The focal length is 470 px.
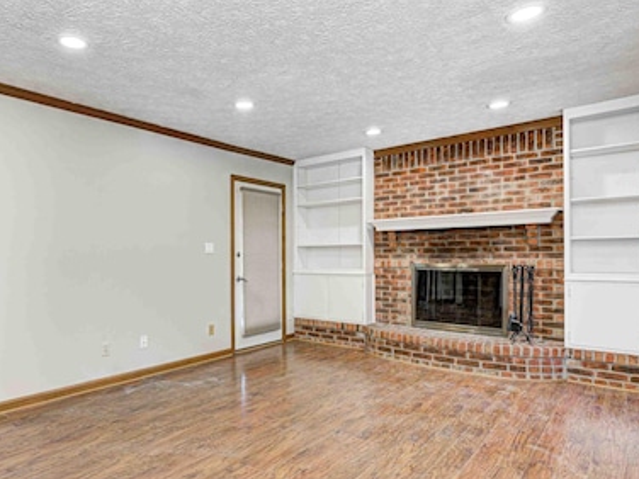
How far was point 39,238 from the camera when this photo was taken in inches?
136

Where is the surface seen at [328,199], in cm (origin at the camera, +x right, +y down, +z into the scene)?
(7, -51, 634)

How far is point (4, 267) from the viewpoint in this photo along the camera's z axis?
3.21 meters

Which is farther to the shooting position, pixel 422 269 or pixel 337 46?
pixel 422 269

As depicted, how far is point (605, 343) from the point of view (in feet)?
15.0

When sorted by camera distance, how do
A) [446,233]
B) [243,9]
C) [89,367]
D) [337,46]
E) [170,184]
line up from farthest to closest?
[446,233]
[170,184]
[89,367]
[337,46]
[243,9]

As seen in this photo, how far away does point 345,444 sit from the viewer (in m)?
2.96

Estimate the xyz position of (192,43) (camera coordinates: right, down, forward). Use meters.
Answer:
(-0.78, -1.19, 2.83)

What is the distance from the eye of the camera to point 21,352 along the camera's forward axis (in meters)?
3.27

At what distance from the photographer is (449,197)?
18.6ft

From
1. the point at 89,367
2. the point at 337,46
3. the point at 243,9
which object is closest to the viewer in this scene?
the point at 243,9

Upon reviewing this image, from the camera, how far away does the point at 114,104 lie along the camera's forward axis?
3.82 metres

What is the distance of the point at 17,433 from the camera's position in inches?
109

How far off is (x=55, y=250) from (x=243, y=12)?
241cm

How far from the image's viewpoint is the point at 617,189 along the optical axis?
473 cm

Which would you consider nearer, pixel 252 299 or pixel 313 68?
pixel 313 68

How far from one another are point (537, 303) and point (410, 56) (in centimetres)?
301

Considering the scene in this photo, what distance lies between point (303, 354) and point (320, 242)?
157cm

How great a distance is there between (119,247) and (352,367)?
8.64ft

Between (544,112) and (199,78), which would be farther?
(544,112)

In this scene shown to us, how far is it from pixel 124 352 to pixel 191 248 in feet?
4.25

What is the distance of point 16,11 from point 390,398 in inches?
145

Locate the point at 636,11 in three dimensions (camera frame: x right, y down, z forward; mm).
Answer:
(1638, -1207, 2906)
